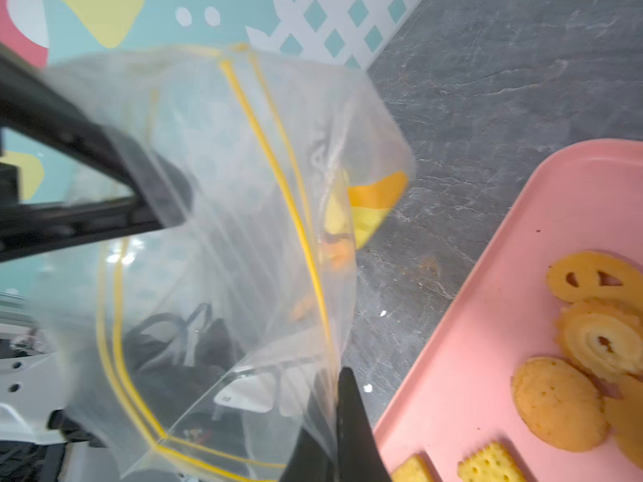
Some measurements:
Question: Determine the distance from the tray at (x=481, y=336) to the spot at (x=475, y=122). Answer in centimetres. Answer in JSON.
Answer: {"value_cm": 18.8}

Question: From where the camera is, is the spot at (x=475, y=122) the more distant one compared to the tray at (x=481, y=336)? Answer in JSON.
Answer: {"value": true}

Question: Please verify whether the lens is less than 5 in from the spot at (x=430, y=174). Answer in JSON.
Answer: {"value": false}

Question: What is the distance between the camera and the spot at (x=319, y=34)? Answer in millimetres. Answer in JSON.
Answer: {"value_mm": 453}

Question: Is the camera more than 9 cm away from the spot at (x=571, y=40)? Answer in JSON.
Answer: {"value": true}

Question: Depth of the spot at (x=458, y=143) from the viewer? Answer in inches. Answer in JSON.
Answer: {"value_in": 10.3}

